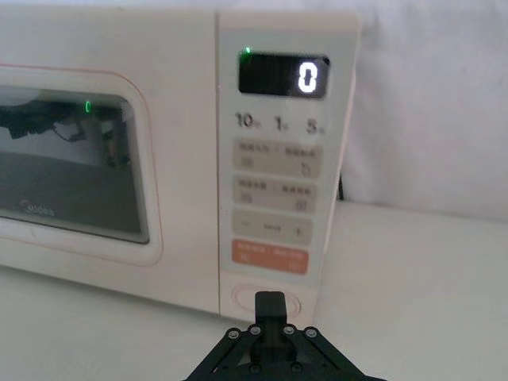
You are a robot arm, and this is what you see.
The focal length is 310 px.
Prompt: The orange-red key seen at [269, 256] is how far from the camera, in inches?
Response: 9 in

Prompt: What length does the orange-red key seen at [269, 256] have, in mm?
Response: 59 mm

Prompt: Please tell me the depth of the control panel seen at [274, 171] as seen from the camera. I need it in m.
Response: 0.21 m

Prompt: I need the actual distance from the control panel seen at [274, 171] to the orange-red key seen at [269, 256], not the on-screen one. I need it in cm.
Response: 7 cm

